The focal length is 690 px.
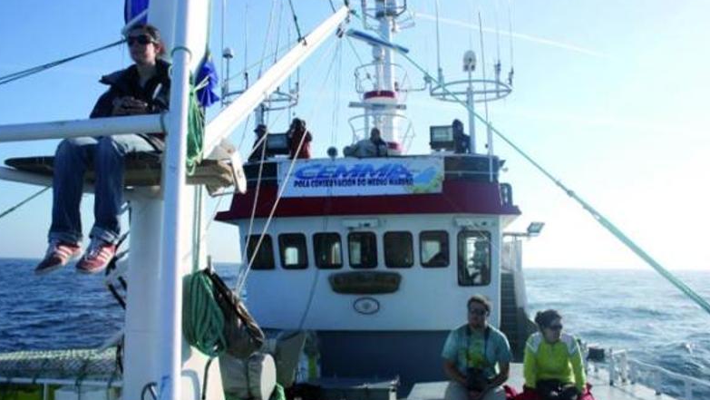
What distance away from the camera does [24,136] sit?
3055 mm

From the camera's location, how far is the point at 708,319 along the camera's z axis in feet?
121

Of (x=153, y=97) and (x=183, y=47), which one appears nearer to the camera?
(x=183, y=47)

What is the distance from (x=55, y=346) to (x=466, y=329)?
22.1 m

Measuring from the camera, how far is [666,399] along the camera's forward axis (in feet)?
26.2

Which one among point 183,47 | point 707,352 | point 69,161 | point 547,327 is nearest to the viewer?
point 183,47

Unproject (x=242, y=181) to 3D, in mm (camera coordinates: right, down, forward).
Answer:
(-675, -109, 4160)

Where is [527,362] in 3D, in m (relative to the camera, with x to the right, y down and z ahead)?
(1.67, 1.58, 6.79)

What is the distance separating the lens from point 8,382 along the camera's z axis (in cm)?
888

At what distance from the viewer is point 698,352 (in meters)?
26.5

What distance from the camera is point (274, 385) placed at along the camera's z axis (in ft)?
18.5

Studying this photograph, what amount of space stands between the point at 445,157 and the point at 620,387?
5076mm

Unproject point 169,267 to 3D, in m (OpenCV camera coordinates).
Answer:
(-0.75, 0.27, 2.80)

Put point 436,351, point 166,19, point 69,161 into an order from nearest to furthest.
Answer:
point 69,161, point 166,19, point 436,351

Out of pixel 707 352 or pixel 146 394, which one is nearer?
pixel 146 394

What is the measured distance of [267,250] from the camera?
43.2 feet

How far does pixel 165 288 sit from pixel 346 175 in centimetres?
984

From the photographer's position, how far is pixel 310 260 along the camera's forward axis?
12908mm

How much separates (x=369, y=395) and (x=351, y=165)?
4475mm

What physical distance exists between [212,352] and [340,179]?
8.54 m

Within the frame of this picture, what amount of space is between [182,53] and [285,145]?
10095 millimetres

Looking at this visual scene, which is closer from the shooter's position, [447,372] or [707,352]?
[447,372]

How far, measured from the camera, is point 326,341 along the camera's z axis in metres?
12.7
